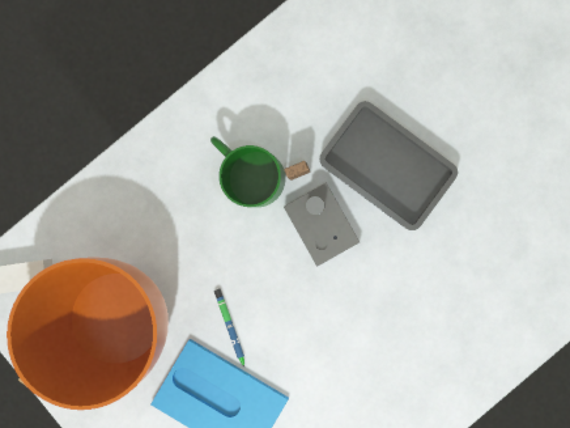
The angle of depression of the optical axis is 85°.
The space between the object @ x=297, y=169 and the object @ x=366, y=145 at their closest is 17 millimeters.
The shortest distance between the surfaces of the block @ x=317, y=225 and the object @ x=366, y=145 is 14 millimeters.
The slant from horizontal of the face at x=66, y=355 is 73°.
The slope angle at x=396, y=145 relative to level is 0°.
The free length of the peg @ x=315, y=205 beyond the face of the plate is 29 millimeters.
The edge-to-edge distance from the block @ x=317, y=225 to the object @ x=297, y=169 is 24 millimeters.
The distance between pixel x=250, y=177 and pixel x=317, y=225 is 115 millimeters.
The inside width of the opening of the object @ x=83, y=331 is 170 millimeters.
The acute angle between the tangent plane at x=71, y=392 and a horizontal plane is 86°.
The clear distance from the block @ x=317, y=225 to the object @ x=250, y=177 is 15 millimeters.
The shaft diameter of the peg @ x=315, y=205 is 24 millimeters.
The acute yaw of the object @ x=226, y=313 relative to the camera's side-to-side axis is 70°.
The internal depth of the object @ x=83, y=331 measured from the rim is 136 millimeters.
